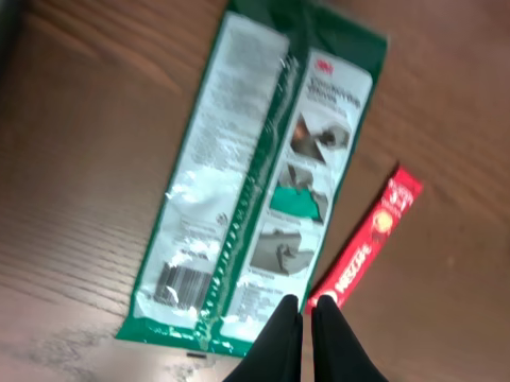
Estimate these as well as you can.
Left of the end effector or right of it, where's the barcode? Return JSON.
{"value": "left"}
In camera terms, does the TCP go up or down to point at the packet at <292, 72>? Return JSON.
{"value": "up"}
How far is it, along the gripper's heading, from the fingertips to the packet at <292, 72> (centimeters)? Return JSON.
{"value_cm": 21.6}
